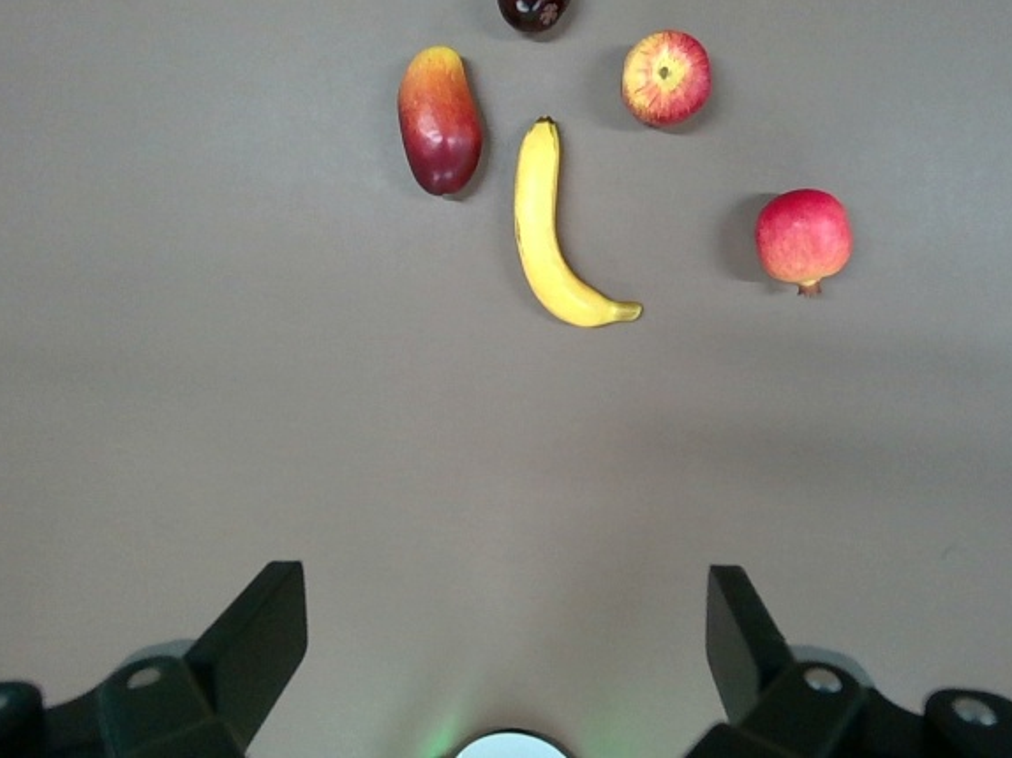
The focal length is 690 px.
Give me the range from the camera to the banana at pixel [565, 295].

Seen from the camera, the banana at pixel [565, 295] lies at a depth of 59.8 centimetres.

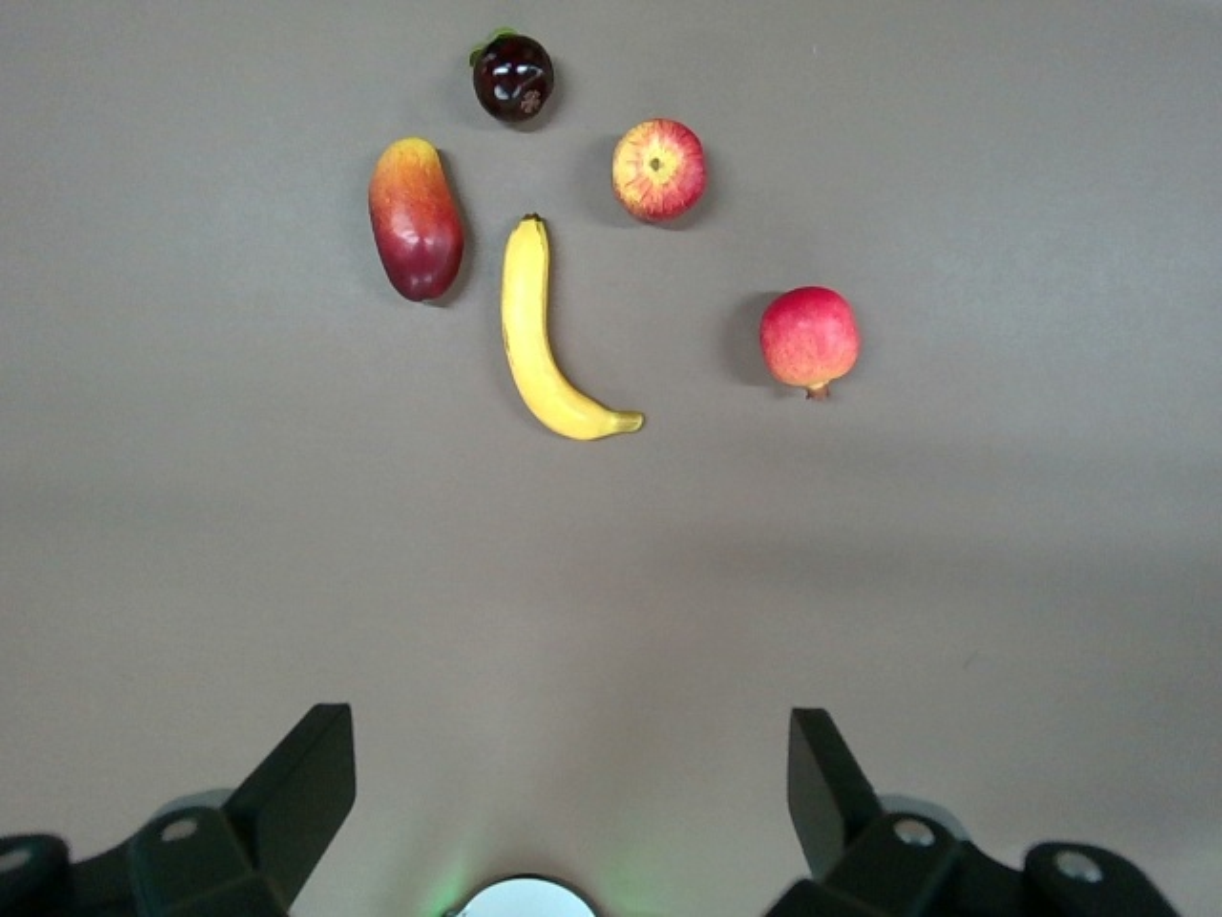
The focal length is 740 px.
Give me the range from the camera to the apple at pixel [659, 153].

Seen from the camera, the apple at pixel [659, 153] lies at a depth of 53.7 centimetres.

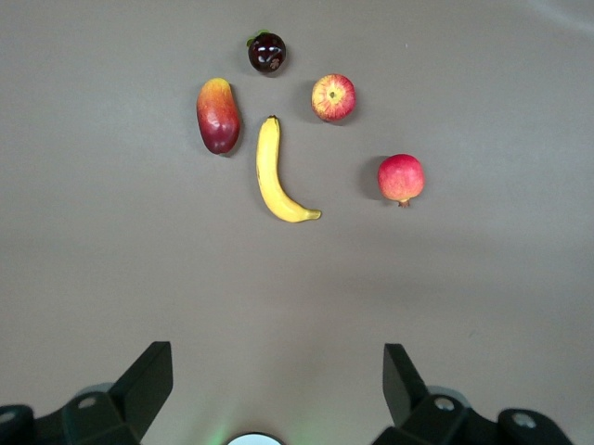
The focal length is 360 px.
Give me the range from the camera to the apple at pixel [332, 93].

Seen from the camera, the apple at pixel [332, 93] lies at a depth of 56.2 centimetres.

